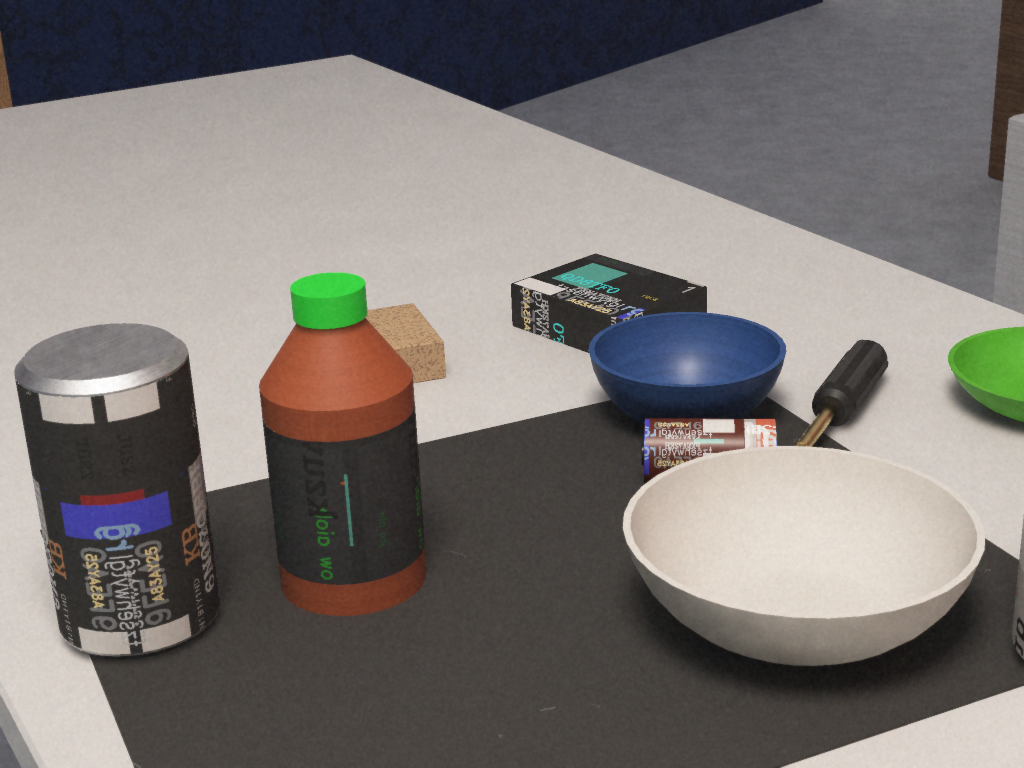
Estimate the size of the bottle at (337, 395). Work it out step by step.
Actual size: about 14.2 cm
Endpoints: (327, 273), (355, 614)
Size in the image = sqrt((355 - 327)^2 + (614 - 273)^2) = 342 px
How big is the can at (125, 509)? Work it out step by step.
Actual size: about 13.4 cm
Endpoints: (95, 325), (150, 655)
Size in the image = sqrt((150 - 95)^2 + (655 - 325)^2) = 335 px
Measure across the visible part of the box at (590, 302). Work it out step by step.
Actual size: about 9.5 cm
Endpoints: (518, 327), (671, 276)
Size in the image = sqrt((671 - 518)^2 + (327 - 276)^2) = 161 px
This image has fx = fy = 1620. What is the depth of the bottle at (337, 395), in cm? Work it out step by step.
Depth = focal length * actual size / size in the image = 1620 * 14.2 / 342 = 67.3 cm
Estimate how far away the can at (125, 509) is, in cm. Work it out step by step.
Depth = focal length * actual size / size in the image = 1620 * 13.4 / 335 = 64.8 cm
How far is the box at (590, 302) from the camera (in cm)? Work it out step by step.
Depth = focal length * actual size / size in the image = 1620 * 9.5 / 161 = 95.6 cm
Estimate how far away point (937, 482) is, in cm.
66.5
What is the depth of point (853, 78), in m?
4.493
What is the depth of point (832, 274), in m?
1.029
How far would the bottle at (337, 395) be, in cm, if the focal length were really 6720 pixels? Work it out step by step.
Depth = focal length * actual size / size in the image = 6720 * 14.2 / 342 = 279.0 cm
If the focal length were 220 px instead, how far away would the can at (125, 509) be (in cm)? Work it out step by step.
Depth = focal length * actual size / size in the image = 220 * 13.4 / 335 = 8.8 cm
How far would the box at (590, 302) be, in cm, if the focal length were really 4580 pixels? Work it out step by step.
Depth = focal length * actual size / size in the image = 4580 * 9.5 / 161 = 270.2 cm
